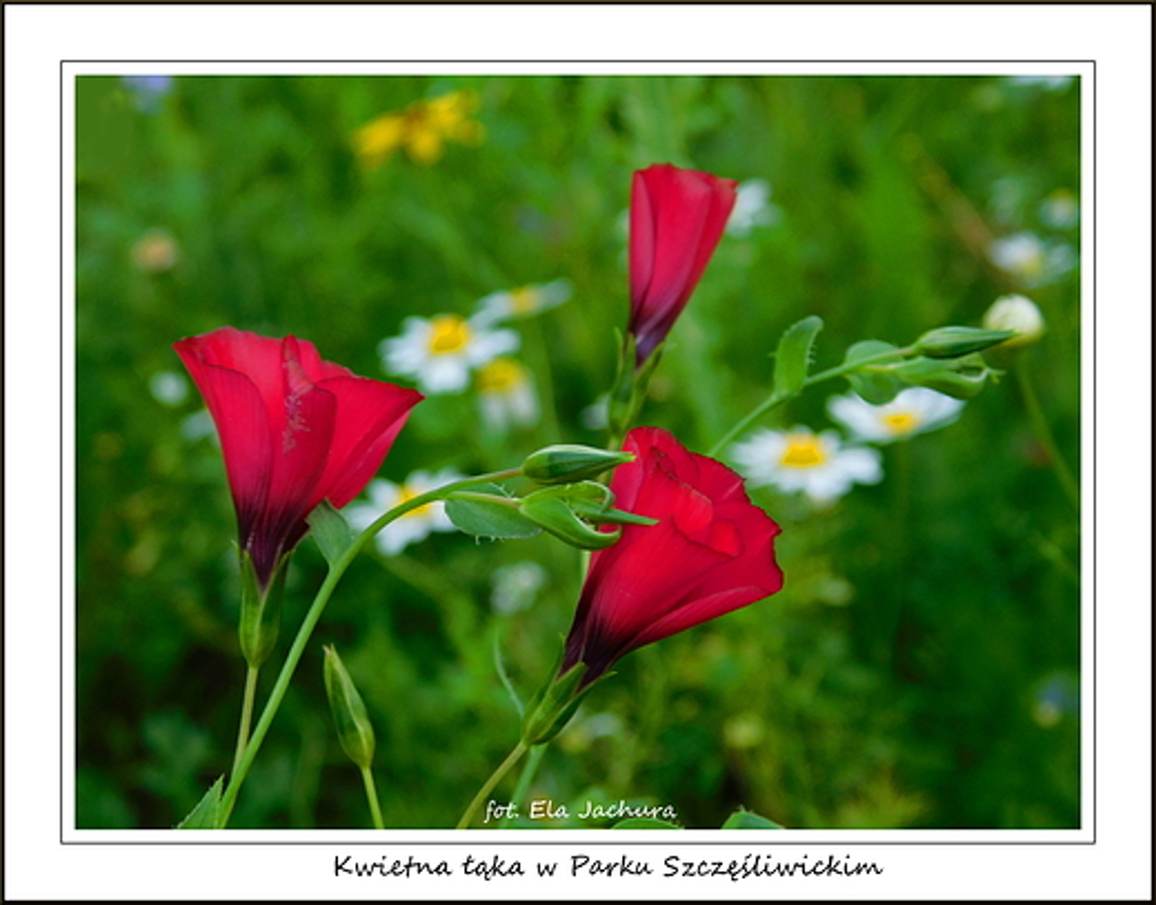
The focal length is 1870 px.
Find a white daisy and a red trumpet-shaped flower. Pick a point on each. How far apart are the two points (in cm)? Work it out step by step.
White daisy: pixel (805, 463), depth ≈ 48.4 cm
Red trumpet-shaped flower: pixel (670, 554), depth ≈ 27.1 cm
Gap across the image ≈ 4.7 cm
Depth gap = 48.4 - 27.1 = 21.3 cm
Straight-line distance = √(gap across the image² + depth gap²) = √(4.7² + 21.3²) = 21.8 cm
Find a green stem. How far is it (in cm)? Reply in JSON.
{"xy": [316, 617], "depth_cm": 26.3}
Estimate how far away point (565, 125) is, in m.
0.575
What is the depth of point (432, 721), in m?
0.488
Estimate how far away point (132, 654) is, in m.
0.524
